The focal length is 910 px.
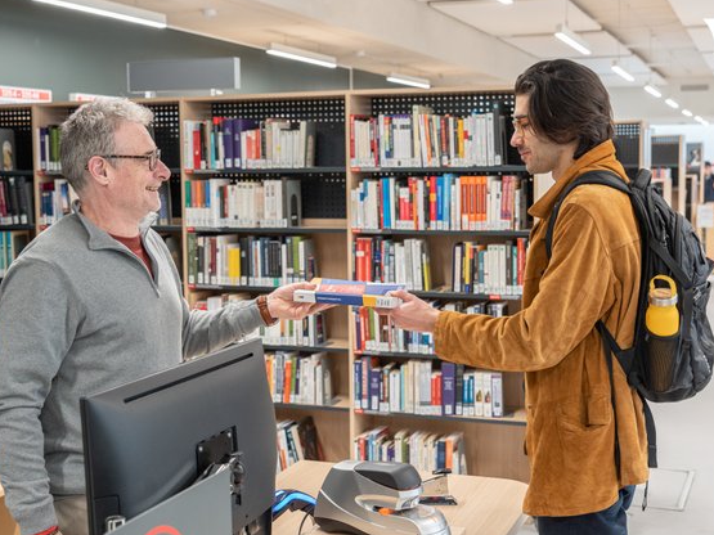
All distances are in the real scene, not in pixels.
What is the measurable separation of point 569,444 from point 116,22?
10784 millimetres

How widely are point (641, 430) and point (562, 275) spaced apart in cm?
45

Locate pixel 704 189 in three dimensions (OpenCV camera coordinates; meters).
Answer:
(6.45, -1.44, 16.85)

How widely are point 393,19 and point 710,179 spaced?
827 cm

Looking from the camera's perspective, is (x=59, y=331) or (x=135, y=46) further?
(x=135, y=46)

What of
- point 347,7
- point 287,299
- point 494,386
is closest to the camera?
point 287,299

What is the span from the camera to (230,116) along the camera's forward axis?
5.50 meters

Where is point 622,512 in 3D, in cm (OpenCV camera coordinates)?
(62, 57, 211)

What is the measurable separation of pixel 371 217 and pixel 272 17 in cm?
552

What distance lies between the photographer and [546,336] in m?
1.96

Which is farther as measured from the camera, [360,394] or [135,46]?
[135,46]

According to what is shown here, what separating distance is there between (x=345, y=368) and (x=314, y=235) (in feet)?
2.61

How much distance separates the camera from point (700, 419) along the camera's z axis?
22.2ft

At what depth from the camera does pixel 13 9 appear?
988 centimetres

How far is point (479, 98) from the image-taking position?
16.3ft

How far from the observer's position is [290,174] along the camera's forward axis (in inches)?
210

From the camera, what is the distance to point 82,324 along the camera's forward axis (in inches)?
78.8

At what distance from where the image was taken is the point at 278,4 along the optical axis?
8914 millimetres

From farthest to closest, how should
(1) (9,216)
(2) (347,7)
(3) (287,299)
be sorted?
(2) (347,7), (1) (9,216), (3) (287,299)

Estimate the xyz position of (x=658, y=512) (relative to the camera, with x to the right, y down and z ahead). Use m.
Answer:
(1.60, 1.31, 4.84)

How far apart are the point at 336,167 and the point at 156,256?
2.80 meters

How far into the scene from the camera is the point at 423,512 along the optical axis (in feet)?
6.68

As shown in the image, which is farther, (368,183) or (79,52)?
(79,52)
